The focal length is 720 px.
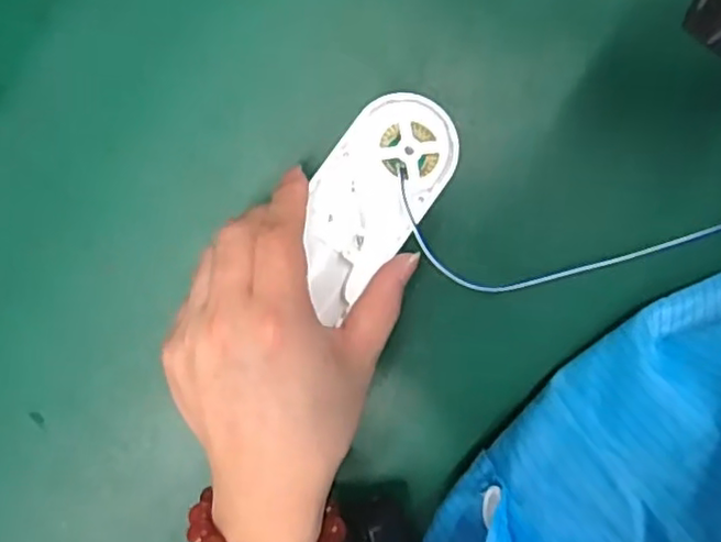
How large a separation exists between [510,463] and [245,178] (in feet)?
0.636

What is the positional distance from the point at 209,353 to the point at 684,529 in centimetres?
19.7

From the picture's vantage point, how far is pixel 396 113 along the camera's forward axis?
0.343 meters

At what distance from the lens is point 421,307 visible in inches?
15.18

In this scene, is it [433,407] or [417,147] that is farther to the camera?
[433,407]

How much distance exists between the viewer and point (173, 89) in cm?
36.6

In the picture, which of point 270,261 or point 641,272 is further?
point 641,272

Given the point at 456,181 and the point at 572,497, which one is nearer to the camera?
the point at 572,497

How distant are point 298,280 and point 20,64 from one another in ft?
0.633

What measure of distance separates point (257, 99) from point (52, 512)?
0.268m

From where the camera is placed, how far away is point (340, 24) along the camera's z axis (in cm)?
35.6

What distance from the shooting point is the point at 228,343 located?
0.973 ft

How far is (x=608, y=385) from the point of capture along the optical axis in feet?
1.127

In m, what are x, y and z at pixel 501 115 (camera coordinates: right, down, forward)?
(0.069, -0.077, 0.367)

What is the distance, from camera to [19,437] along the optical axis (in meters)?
0.401

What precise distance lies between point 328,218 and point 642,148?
160 mm

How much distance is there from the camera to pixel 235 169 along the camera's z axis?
374 mm

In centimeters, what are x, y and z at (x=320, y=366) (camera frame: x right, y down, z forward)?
(-1.8, 4.0, 29.7)

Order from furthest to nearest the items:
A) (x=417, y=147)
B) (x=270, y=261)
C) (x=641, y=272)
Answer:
1. (x=641, y=272)
2. (x=417, y=147)
3. (x=270, y=261)

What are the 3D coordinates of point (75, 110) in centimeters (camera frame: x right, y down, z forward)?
(-14.9, -8.3, 36.7)

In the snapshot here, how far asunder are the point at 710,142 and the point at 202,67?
251 mm

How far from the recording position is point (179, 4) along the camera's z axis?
1.168 feet

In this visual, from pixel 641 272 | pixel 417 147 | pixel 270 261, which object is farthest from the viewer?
pixel 641 272
